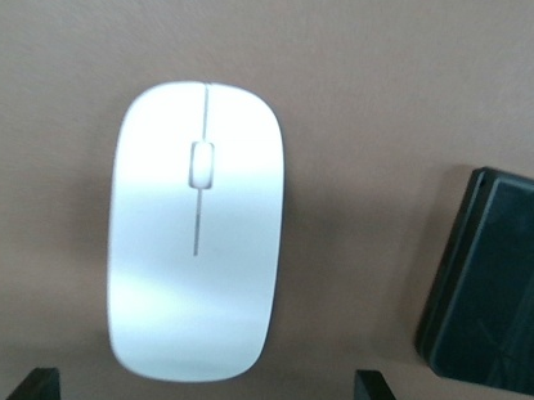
Question: How wide is the mouse from the gripper's point of view?
a) 2.3 inches
b) 1.2 inches
Answer: a

Question: How long is the mouse from one end to the other?
a) 7.4 inches
b) 2.5 inches
c) 4.3 inches
Answer: c

Question: From the camera, how far is the mouse?
a) 3.0 inches
b) 6.5 inches
Answer: b

